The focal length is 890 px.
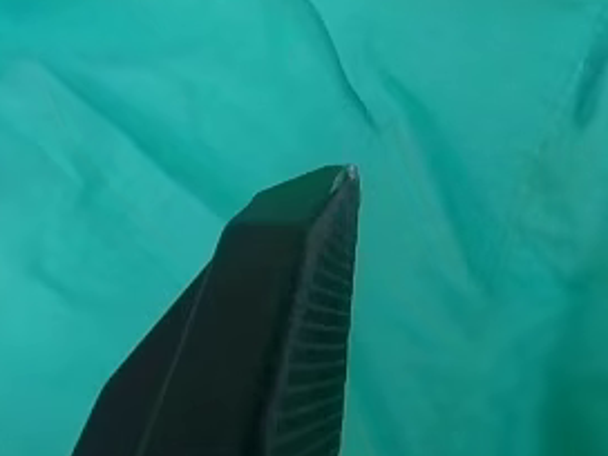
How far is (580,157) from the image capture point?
0.14m

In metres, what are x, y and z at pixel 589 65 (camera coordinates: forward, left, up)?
(0.144, -0.048, 0.027)

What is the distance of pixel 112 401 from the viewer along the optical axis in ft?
0.23

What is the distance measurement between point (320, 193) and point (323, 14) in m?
0.07

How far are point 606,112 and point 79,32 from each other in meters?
0.09

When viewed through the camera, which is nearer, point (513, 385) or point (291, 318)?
point (291, 318)

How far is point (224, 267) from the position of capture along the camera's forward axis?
7.8cm

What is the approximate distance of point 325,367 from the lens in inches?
3.30

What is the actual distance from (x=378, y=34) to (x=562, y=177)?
0.133ft

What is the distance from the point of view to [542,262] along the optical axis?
13.5 cm

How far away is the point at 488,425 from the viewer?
129 mm

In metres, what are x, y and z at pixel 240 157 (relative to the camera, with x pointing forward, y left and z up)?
(0.151, 0.010, 0.012)

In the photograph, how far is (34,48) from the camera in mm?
163

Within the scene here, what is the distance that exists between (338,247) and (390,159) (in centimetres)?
5.9

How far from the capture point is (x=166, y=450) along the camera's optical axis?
66 mm

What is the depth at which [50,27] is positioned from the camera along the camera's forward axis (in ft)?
0.54

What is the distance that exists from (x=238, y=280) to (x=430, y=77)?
82 mm

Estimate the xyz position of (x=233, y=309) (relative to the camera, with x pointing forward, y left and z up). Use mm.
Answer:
(74, 5, -6)

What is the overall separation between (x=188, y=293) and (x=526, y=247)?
7.4 cm
